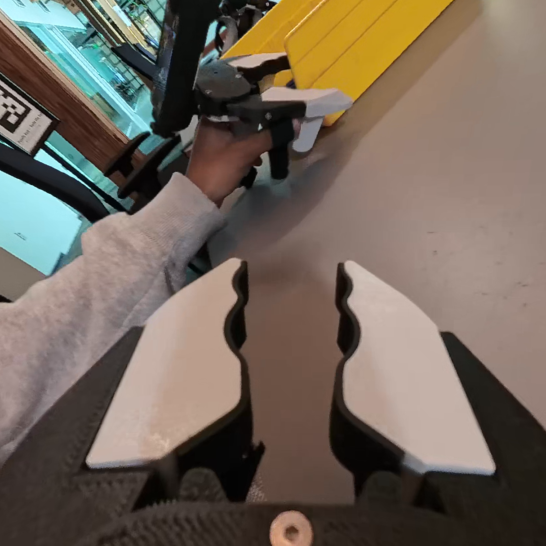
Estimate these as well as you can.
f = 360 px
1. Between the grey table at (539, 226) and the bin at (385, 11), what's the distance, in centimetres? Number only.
33.2
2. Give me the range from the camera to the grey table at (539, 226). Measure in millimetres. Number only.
184
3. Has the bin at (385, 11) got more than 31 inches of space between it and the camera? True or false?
False
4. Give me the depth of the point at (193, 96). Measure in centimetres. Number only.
32.9
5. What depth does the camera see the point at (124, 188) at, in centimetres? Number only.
96.6
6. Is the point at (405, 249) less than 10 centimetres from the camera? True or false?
False
